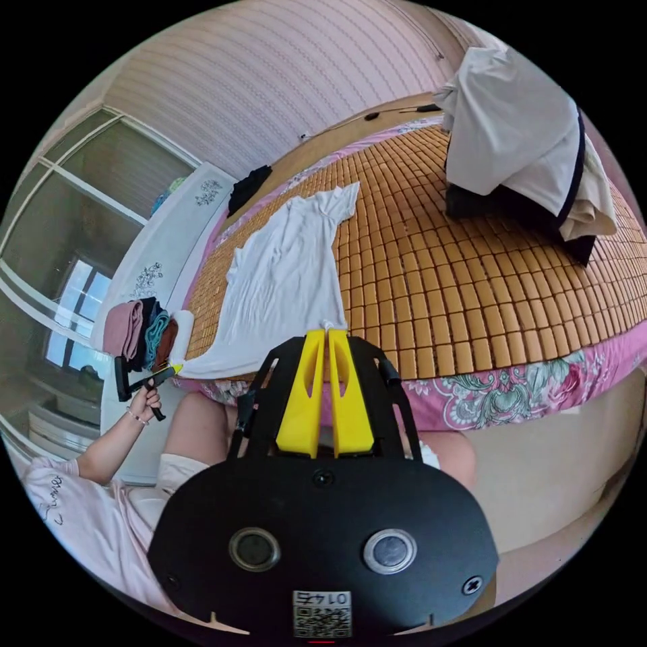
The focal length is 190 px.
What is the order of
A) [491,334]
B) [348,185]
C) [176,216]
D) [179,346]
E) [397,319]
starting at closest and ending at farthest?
1. [491,334]
2. [397,319]
3. [348,185]
4. [179,346]
5. [176,216]

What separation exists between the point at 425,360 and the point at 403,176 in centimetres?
40.3

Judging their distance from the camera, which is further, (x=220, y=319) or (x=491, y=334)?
(x=220, y=319)

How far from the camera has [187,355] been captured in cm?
64.2

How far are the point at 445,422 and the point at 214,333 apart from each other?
60.9 cm

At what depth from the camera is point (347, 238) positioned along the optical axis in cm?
34.6

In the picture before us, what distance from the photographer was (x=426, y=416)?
7.48 inches

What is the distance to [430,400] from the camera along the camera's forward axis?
0.615 ft

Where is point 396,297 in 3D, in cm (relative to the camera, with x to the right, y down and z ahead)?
(9.8, -4.6, 24.6)

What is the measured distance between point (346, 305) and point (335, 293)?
3.1 centimetres

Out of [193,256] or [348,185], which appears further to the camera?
[193,256]

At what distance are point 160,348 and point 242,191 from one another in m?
1.227

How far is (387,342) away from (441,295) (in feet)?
0.307

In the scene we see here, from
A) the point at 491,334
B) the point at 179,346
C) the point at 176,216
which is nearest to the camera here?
the point at 491,334

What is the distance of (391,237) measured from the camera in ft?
0.930

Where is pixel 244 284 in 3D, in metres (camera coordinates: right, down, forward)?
(-0.232, -0.135, 0.510)

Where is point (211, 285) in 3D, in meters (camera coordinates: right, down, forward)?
(-0.501, -0.200, 0.732)

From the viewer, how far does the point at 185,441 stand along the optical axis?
349 mm

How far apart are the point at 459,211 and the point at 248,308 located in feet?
1.578

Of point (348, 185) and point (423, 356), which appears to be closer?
point (423, 356)

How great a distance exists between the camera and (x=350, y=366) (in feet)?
0.283

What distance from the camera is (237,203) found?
3.544ft

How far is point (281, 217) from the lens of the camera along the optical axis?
53.9 cm
